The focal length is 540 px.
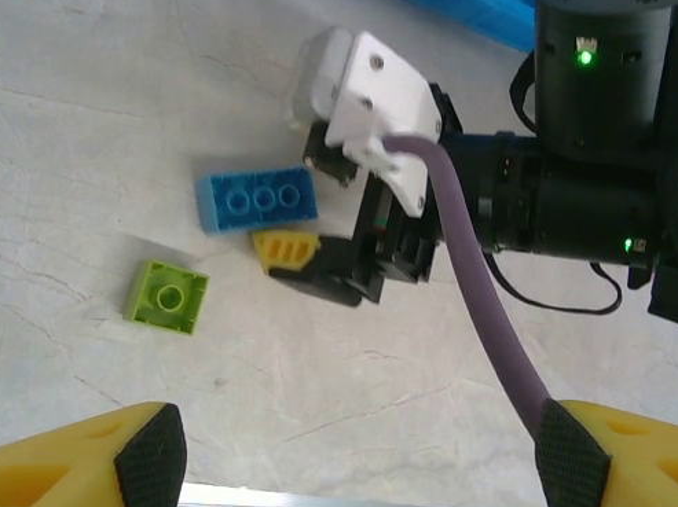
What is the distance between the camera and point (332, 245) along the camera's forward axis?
0.854 feet

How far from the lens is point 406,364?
0.382m

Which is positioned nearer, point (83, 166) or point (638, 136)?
point (638, 136)

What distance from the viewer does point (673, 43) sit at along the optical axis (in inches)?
6.54

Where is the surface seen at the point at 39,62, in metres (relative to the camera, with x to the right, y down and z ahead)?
(-0.146, -0.093, 0.262)

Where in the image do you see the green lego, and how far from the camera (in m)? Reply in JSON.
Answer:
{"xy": [168, 296], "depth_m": 0.275}

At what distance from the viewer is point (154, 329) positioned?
28.8cm

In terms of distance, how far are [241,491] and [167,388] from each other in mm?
76

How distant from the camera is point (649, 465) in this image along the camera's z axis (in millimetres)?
66

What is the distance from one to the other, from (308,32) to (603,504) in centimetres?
33.4

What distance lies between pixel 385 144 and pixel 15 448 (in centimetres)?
16.8

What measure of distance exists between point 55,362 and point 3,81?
0.135 meters

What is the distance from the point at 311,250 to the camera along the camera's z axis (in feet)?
0.882

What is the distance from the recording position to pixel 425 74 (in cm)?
40.4

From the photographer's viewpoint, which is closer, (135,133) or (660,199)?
(660,199)

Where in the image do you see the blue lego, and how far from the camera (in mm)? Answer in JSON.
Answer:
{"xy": [256, 197], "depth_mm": 304}

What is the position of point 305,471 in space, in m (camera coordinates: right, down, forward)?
(-0.020, 0.133, 0.335)

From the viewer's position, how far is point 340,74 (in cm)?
20.5
